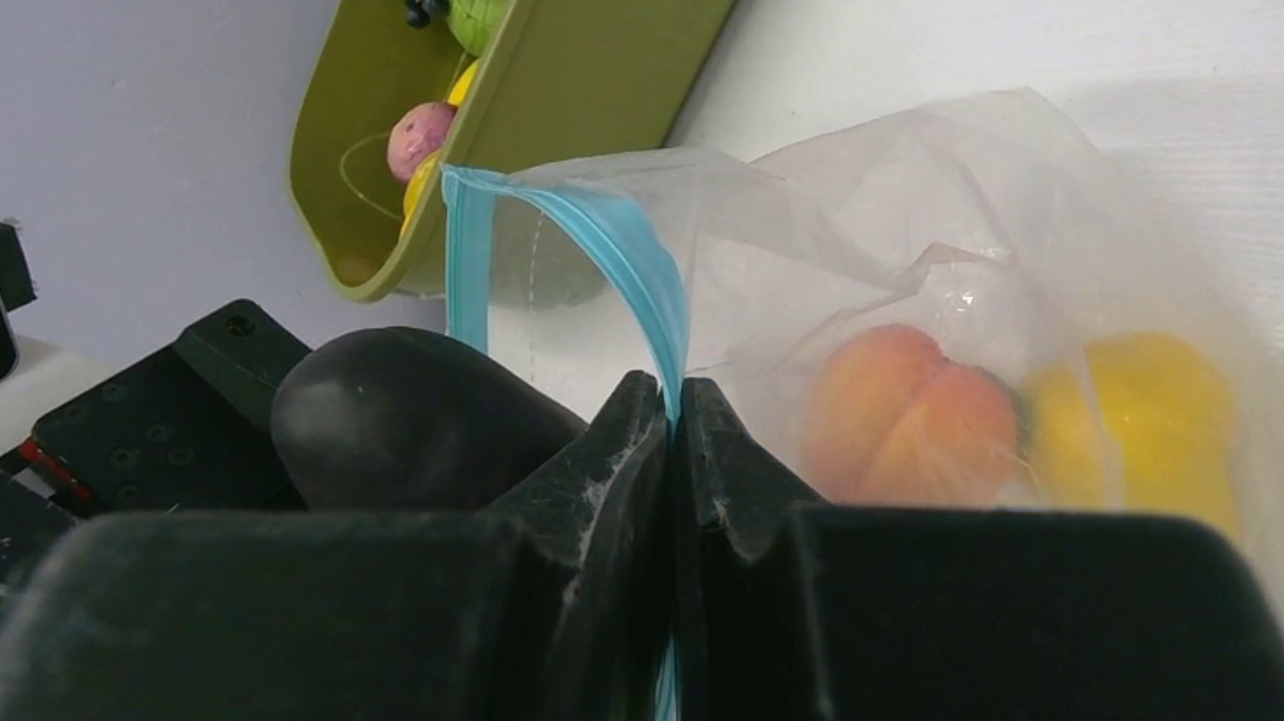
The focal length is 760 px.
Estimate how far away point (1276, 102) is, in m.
0.29
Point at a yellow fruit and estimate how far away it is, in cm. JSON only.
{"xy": [1132, 454], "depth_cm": 26.4}
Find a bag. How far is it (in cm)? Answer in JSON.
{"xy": [963, 336], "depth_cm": 32.3}
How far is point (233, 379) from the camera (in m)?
0.21
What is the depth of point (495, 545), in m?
0.04
